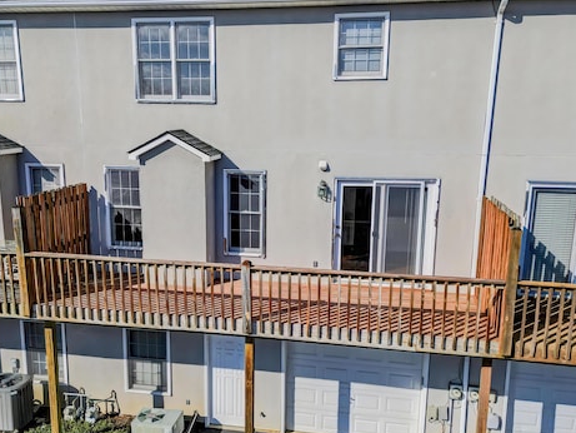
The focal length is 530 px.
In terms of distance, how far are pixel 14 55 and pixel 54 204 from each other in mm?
3379

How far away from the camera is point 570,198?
949 centimetres

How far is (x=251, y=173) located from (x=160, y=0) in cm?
352

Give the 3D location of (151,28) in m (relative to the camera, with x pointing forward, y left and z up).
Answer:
(10.12, 2.60, 3.58)

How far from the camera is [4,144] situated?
1038 centimetres

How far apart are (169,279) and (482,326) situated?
564cm

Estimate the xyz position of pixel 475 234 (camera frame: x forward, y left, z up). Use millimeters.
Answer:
(9755, -3410, -340)

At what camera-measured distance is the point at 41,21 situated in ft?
33.7

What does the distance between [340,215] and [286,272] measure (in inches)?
93.3

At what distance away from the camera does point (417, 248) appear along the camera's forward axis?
10.0m

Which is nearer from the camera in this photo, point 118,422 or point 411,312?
point 411,312

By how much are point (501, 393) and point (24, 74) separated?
11219mm

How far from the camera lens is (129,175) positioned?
418 inches

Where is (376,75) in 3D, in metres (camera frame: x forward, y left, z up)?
(9.68, -1.59, 2.52)

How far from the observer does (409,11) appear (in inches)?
370

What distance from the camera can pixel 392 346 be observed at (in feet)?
26.3

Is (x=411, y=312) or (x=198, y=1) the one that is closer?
(x=411, y=312)

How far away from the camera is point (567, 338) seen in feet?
24.2

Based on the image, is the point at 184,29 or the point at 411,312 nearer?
the point at 411,312

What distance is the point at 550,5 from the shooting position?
29.6ft

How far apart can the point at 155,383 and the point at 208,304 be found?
3169 mm
